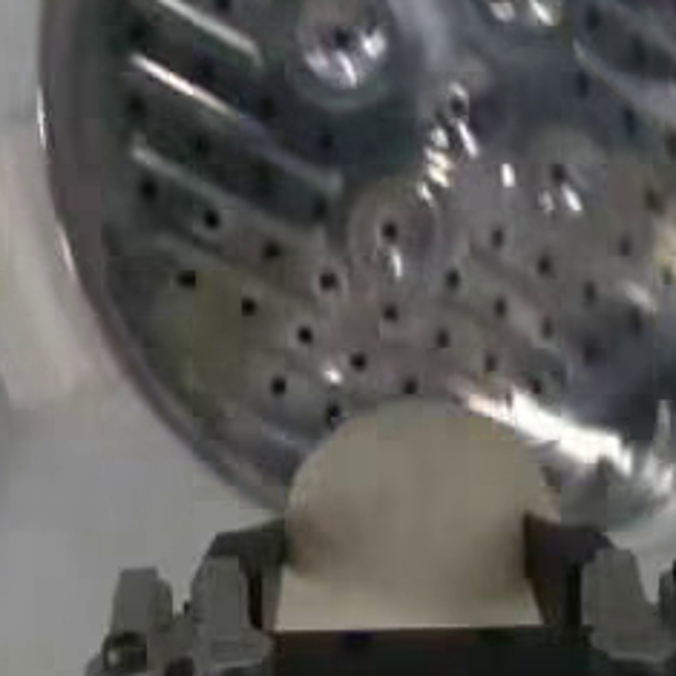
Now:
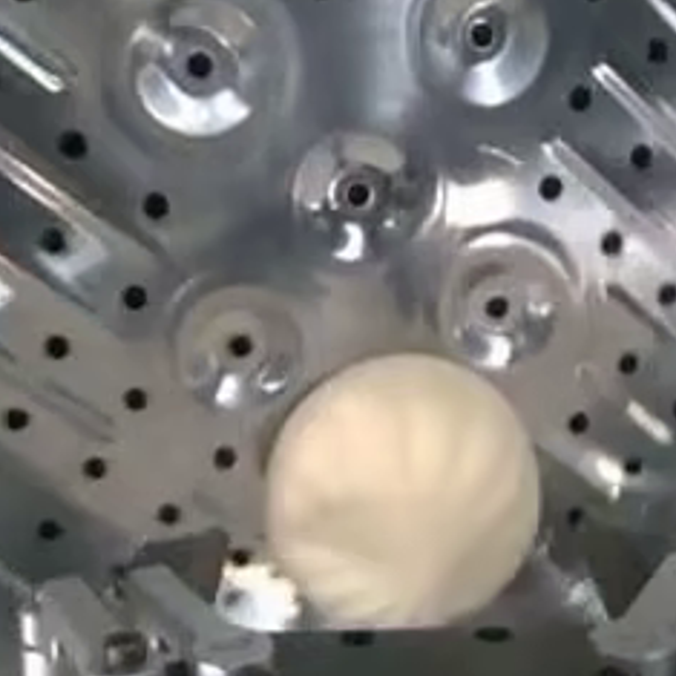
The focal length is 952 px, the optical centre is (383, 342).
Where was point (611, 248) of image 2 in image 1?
[627, 119]
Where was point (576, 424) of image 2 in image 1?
[624, 249]
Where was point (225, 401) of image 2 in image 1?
[389, 271]
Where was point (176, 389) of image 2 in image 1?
[354, 268]
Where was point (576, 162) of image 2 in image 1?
[596, 63]
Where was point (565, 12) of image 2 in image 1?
out of view
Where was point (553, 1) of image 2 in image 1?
out of view
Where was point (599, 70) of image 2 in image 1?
out of view
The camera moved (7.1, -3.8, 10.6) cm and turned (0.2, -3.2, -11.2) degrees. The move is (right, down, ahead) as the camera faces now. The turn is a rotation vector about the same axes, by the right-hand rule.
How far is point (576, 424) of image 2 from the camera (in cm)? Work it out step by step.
Same point in image 1: (624, 249)
Lens distortion: small
Without the rotation = (624, 249) rotated by (-0.2, 3.2, 11.2) degrees = (695, 305)
Disparity in x = 695 - 576 = 119 px
Pixels from centre = 695 - 383 = 312 px
Depth = (focal length × move right - pixels from centre × move ahead) / disparity = (952 × 7.1 - 312 × 10.6) / 119 = (6759.2 - 3307.2) / 119 = 3452 / 119 = 29.0 cm
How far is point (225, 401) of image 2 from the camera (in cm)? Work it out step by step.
Same point in image 1: (389, 271)
Lens distortion: small
Without the rotation = (389, 271) rotated by (-0.2, 3.2, 11.2) degrees = (455, 282)
Disparity in x = 455 - 225 = 230 px
Pixels from centre = 455 - 383 = 72 px
Depth = (focal length × move right - pixels from centre × move ahead) / disparity = (952 × 7.1 - 72 × 10.6) / 230 = (6759.2 - 763.2) / 230 = 5996 / 230 = 26.1 cm
